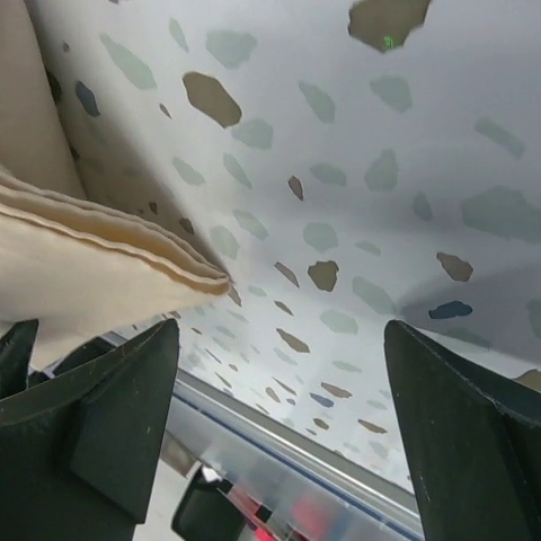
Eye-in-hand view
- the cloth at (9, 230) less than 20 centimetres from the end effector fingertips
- Yes
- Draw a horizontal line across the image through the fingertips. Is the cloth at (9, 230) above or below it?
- Above
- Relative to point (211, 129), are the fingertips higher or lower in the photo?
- Lower
